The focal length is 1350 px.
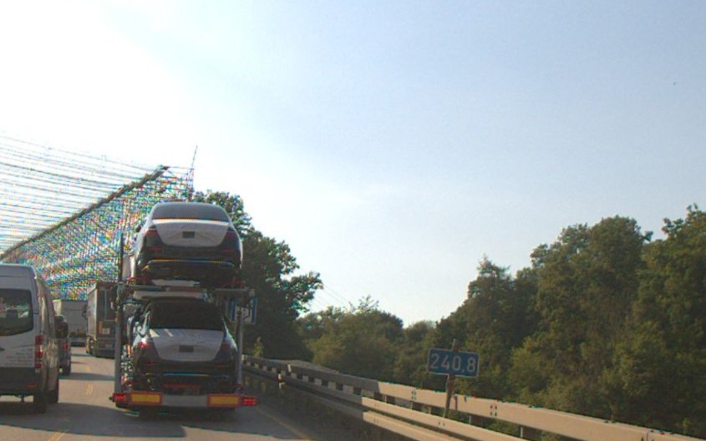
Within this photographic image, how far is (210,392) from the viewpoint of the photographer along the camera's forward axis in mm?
23861

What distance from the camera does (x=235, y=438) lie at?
19.8m

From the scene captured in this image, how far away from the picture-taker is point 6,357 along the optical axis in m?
23.2

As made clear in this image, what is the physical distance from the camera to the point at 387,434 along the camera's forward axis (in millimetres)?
18530

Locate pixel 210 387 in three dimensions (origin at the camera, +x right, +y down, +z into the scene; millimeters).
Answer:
(-2593, 2931, 24550)

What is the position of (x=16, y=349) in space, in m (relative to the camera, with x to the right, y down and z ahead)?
(-5.91, 2.14, 23.22)

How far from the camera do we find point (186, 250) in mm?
22540

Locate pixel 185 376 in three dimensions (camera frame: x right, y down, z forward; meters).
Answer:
(-2.82, 2.51, 22.59)

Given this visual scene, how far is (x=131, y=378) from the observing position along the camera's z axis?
82.9 ft

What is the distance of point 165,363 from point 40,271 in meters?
4.19

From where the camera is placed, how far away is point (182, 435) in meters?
20.0

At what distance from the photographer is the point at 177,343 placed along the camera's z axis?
2271 cm

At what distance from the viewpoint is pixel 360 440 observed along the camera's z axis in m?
20.9
